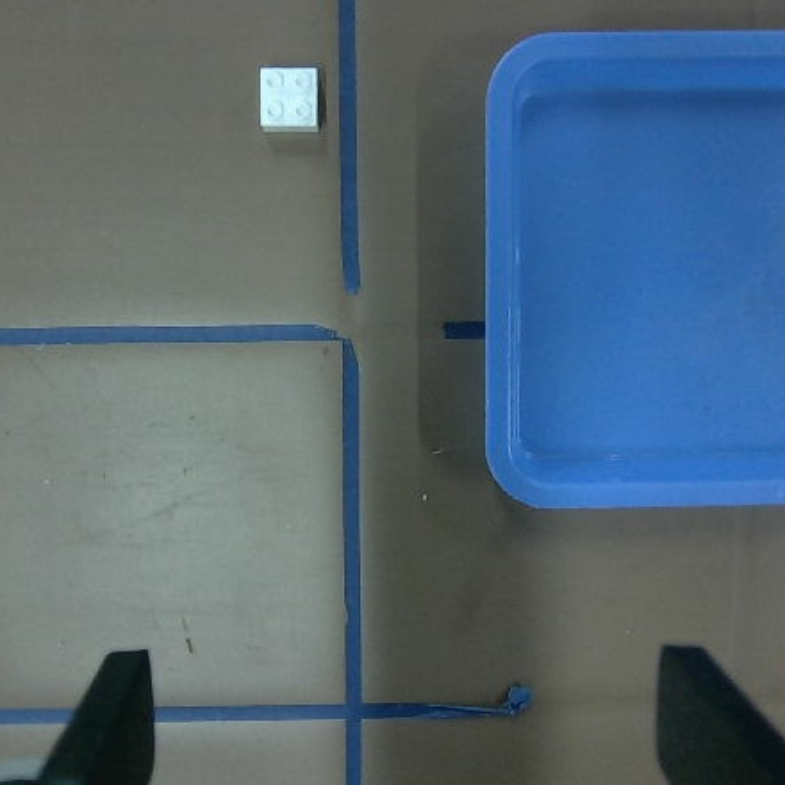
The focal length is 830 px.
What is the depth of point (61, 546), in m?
0.509
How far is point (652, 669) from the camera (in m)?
0.519
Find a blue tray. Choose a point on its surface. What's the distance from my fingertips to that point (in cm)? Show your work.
Where the fingertips would meet: at (409, 657), depth ≈ 16.0 cm
Blue tray: at (700, 191), depth ≈ 48.8 cm
Forward = object depth - fingertip depth = 48.8 - 16.0 = 32.8 cm
Right of the fingertips ≈ 19.7 cm
Down from the fingertips ≈ -15.7 cm
Straight-line distance = sqrt(forward^2 + right^2 + down^2) = sqrt(32.8^2 + 19.7^2 + (-15.7)^2) = 41.4 cm
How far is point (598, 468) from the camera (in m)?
0.494
